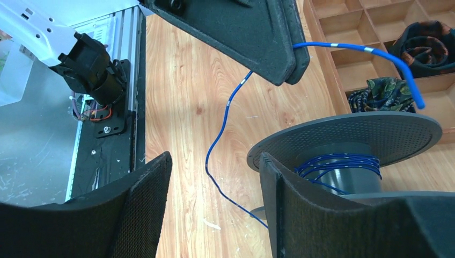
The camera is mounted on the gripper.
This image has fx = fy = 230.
The distance from the fingertips to the patterned cloth at (424, 47) is 16.2 in.
With respect to the gripper tips, the lateral displacement of the spool at (392, 135) is 6.4 in to the right.
